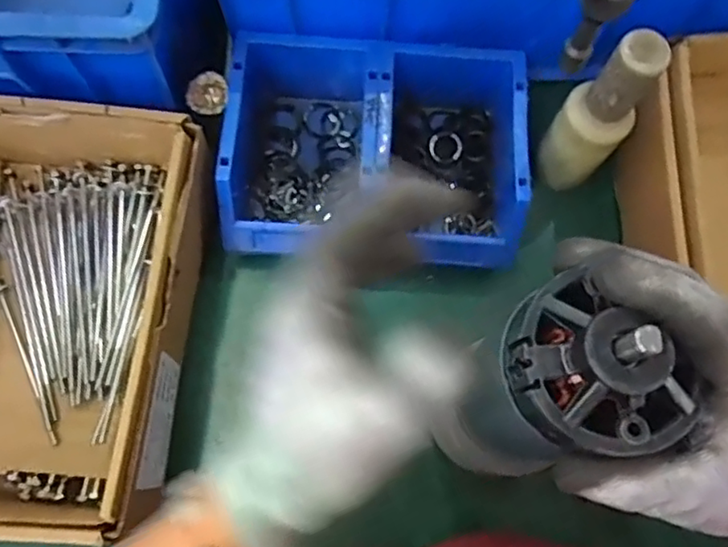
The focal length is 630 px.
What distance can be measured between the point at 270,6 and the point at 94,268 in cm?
22.1

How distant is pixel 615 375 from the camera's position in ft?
0.74

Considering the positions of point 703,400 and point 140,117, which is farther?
point 140,117

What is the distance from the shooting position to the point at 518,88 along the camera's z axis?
1.464 ft

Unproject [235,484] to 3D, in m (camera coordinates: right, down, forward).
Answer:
(-0.053, 0.087, 0.257)

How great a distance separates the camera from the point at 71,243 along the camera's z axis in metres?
0.44

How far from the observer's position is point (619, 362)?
22.8cm

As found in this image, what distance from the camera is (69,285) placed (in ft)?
1.42

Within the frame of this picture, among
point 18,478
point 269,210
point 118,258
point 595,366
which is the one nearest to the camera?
point 595,366

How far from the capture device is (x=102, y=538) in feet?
1.11

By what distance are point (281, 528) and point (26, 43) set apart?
12.63 inches

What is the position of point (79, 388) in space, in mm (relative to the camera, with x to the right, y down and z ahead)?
(-184, 74, 404)

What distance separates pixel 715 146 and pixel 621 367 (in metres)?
0.36

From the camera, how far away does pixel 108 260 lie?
0.44 metres

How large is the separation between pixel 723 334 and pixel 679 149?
0.23 meters

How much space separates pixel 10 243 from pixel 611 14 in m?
0.41

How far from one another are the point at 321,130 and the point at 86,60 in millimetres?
184

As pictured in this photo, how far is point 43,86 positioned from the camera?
0.41m

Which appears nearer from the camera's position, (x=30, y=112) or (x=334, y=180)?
(x=30, y=112)

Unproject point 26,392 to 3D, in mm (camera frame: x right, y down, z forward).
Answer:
(-219, 77, 405)

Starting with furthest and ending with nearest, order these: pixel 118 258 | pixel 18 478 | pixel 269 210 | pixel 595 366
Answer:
1. pixel 269 210
2. pixel 118 258
3. pixel 18 478
4. pixel 595 366

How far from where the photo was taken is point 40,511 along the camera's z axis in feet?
1.30

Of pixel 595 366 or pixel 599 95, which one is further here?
pixel 599 95
